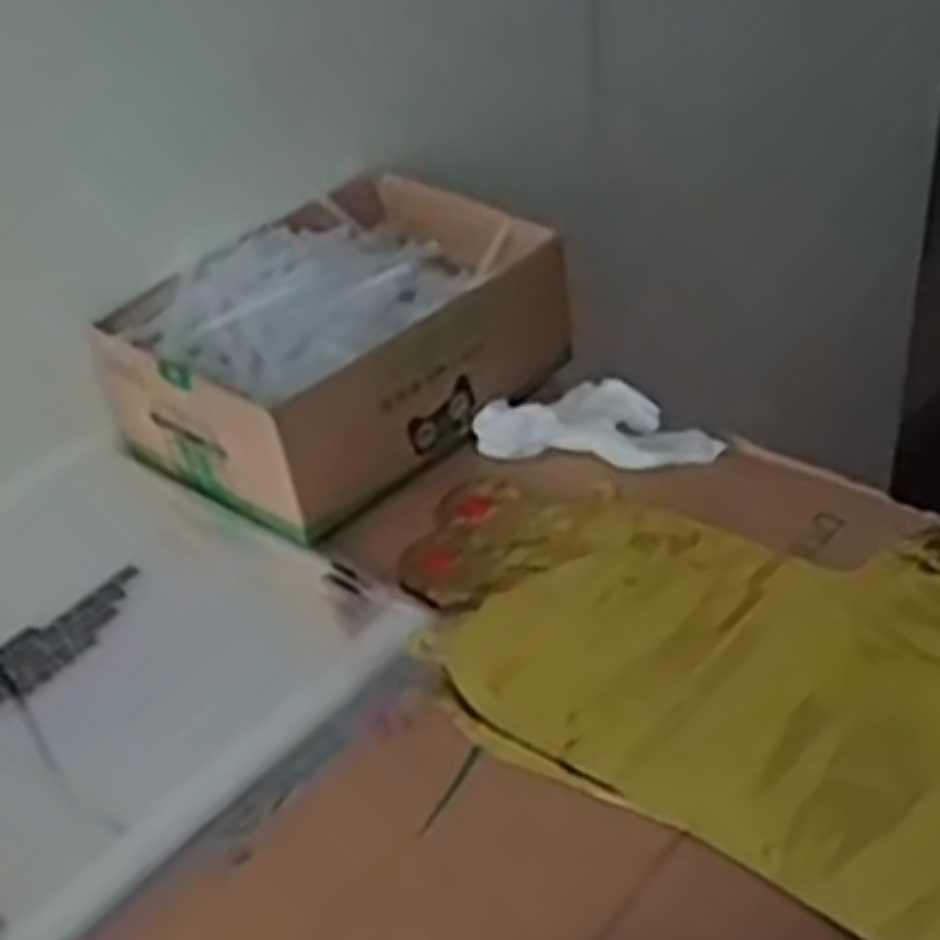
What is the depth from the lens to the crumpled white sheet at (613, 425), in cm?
67.6
